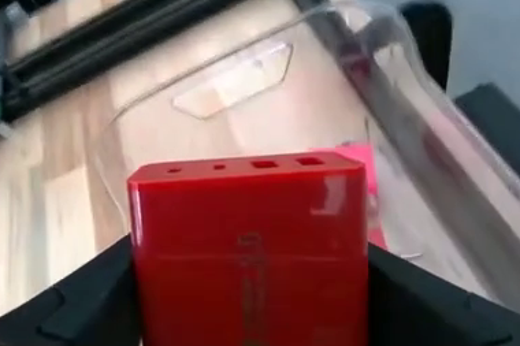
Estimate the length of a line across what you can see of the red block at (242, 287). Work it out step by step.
True span ≈ 4.3 cm
Endpoints: (138, 288), (365, 286)
Span in pixels = √((365 - 138)² + (288 - 286)²) = 227 px
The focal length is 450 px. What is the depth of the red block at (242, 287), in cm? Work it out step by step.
Distance from the camera = focal length × true span / span in pixels = 450 × 4.3 / 227 = 8.5 cm
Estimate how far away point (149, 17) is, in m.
0.45
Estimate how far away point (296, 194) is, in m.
0.08
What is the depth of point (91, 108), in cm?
43.1
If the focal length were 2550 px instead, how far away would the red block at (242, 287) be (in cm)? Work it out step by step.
Distance from the camera = focal length × true span / span in pixels = 2550 × 4.3 / 227 = 48.3 cm
